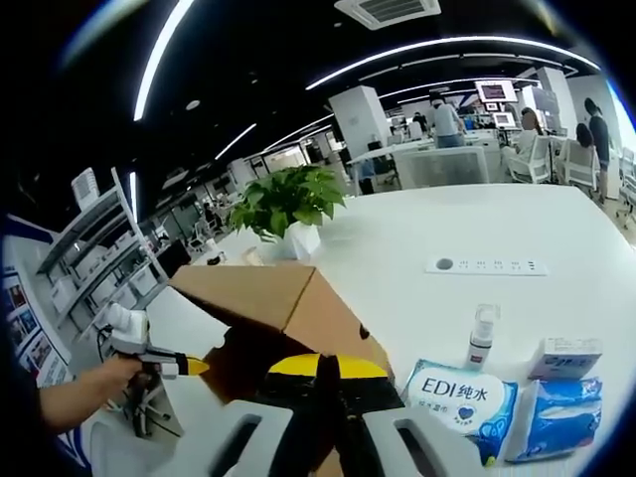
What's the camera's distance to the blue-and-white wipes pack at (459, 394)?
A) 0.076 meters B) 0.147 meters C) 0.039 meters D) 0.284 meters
B
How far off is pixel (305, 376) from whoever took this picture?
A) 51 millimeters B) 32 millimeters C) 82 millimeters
C
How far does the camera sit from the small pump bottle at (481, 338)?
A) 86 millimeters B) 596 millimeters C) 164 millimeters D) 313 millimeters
C
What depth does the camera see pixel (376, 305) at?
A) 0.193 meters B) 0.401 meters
B
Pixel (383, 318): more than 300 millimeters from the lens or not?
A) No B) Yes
B
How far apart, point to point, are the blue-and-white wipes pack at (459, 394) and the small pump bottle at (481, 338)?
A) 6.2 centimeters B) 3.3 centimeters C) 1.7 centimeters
A
